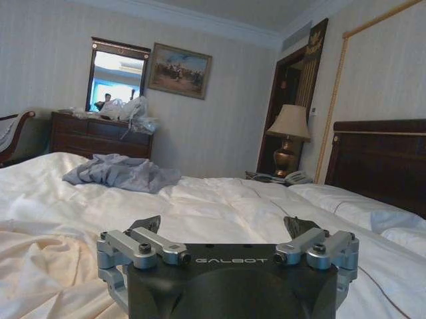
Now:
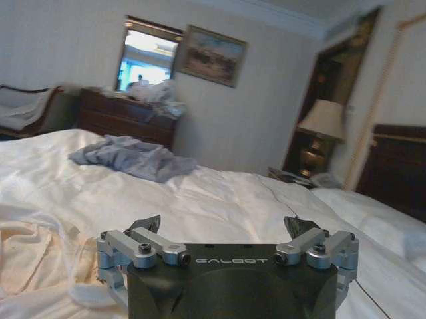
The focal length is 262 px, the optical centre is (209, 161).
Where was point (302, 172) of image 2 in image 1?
[277, 172]
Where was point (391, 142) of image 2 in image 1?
[350, 137]
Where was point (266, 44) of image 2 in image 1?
[230, 57]
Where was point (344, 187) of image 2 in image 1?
[315, 181]
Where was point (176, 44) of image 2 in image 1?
[143, 62]
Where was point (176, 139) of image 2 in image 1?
[153, 153]
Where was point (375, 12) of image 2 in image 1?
[325, 23]
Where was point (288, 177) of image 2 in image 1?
[265, 178]
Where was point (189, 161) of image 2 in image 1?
[173, 172]
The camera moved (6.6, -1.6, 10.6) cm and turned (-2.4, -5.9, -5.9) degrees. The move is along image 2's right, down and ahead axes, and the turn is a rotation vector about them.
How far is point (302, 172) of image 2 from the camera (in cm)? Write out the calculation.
In image 1: (277, 172)
Lens distortion: small
Corrected for the turn = (277, 172) rotated by (2.4, 5.9, 5.9) degrees = (306, 170)
Shift in x = 306 - 302 = 4 px, too small to triangulate
Estimated depth ≈ 248.0 cm
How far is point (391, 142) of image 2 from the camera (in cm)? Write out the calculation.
In image 1: (350, 137)
Lens distortion: small
Corrected for the turn = (350, 137) rotated by (2.4, 5.9, 5.9) degrees = (390, 141)
Shift in x = 390 - 391 = -1 px, too small to triangulate
Estimated depth ≈ 173.7 cm
